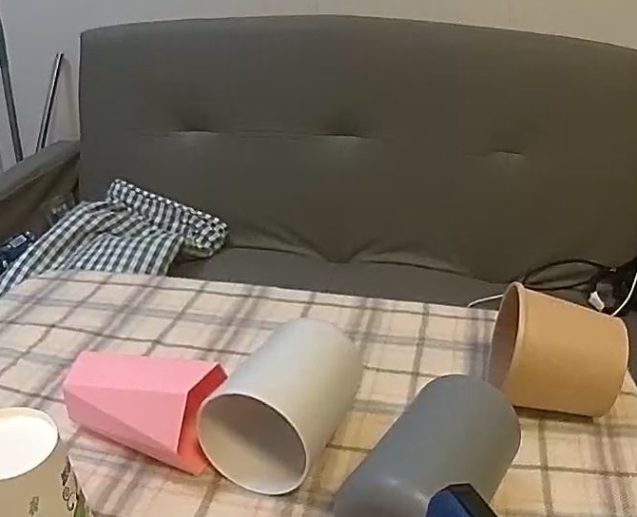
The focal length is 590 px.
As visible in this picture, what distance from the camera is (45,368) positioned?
41.8 cm

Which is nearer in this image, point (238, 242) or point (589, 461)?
point (589, 461)

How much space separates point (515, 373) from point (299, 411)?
0.503ft

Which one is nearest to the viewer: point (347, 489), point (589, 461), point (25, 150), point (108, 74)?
point (347, 489)

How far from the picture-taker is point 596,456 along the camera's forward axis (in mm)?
356

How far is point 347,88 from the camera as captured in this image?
40.53 inches

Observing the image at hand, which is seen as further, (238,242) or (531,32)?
(238,242)

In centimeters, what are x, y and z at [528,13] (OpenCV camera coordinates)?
(41.8, -46.3, 100.5)

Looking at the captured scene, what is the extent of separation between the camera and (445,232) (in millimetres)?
1053

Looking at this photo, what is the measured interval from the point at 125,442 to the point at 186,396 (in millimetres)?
61

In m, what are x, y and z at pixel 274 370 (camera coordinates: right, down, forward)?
(-0.024, 0.062, 0.324)

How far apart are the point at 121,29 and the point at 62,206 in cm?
40.0

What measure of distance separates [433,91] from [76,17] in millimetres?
810

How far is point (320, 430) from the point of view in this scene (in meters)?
0.312

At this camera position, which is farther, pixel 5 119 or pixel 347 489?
pixel 5 119

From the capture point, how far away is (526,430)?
15.04 inches

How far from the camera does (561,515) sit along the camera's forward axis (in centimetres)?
30.8

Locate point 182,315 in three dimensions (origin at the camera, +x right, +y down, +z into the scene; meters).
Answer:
(-0.120, 0.050, 0.506)

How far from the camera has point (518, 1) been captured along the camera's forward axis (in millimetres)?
1000

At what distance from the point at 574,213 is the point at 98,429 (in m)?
0.912

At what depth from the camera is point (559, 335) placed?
1.195 feet

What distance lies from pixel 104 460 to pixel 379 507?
183 mm

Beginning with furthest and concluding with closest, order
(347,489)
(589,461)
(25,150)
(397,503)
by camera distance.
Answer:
(25,150), (589,461), (347,489), (397,503)
